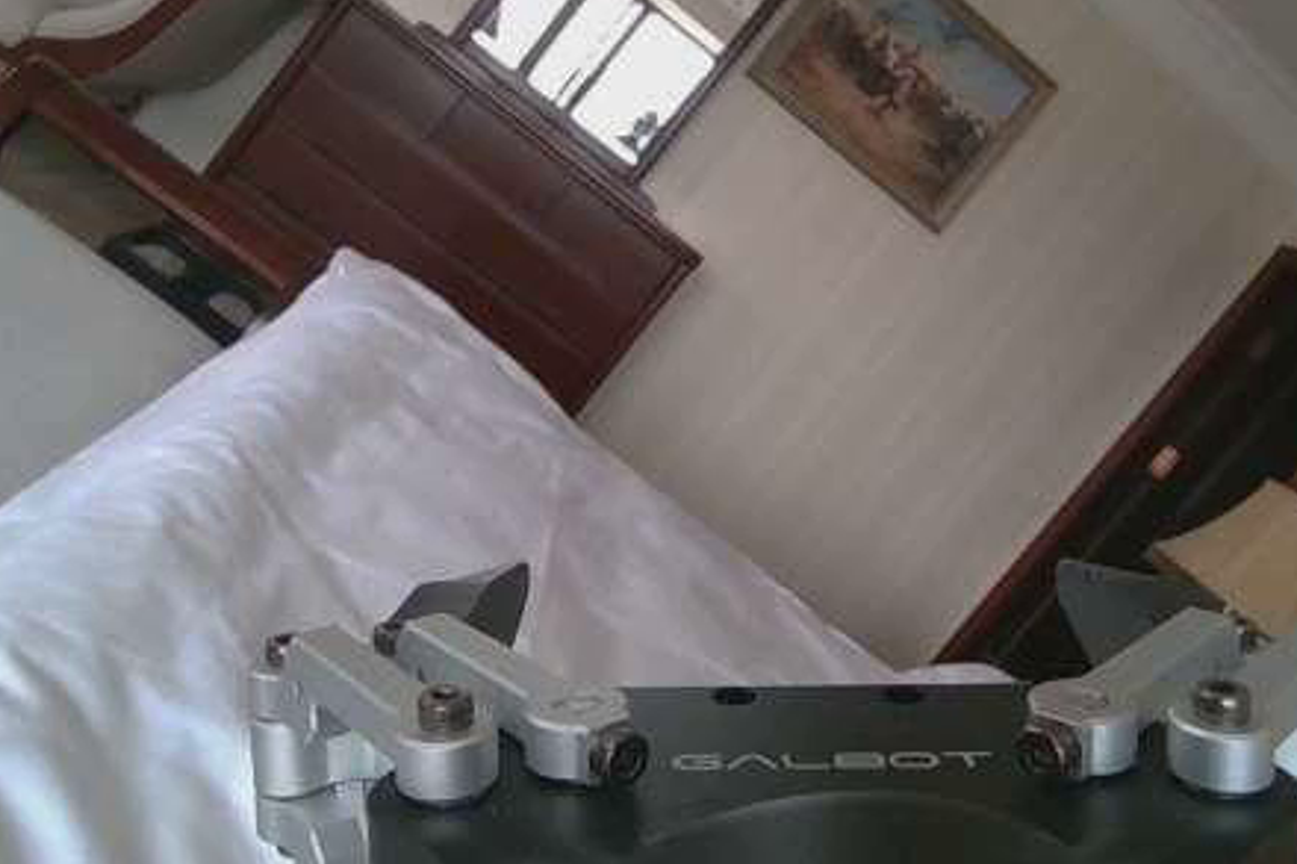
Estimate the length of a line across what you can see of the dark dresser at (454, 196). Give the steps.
Physical span ≈ 112.6 cm
Edge pixels: (281, 75), (640, 328)
Span in pixels = √((640 - 281)² + (328 - 75)²) = 439 px
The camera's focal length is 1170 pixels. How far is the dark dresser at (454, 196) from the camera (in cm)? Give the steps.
Depth = focal length × physical span / span in pixels = 1170 × 112.6 / 439 = 300.1 cm
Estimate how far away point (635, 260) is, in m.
3.15
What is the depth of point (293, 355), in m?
1.18
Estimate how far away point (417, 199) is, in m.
3.03
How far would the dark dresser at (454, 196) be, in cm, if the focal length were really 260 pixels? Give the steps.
Depth = focal length × physical span / span in pixels = 260 × 112.6 / 439 = 66.7 cm
